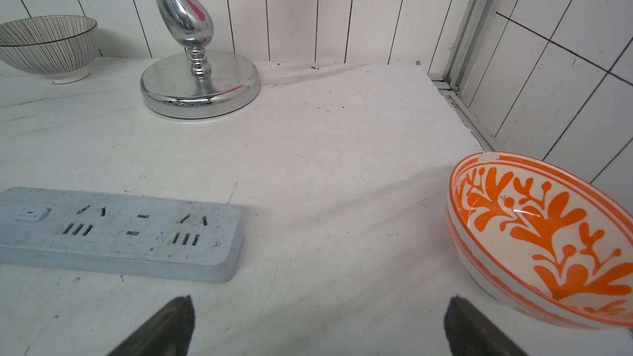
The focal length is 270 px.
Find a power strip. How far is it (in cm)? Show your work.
Pixel: (54, 229)
Edges: (95, 271), (102, 194)
Apparent span = √((102 − 95)² + (271 − 194)²) = 77 px
Actual span ≈ 5.2 cm
Depth = focal length × actual span / apparent span = 270 × 5.2 / 77 = 18.2 cm
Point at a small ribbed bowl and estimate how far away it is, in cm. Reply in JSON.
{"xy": [43, 45], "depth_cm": 31.3}
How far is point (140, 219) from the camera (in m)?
0.19
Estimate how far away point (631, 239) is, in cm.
16.7
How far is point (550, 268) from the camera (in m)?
0.19
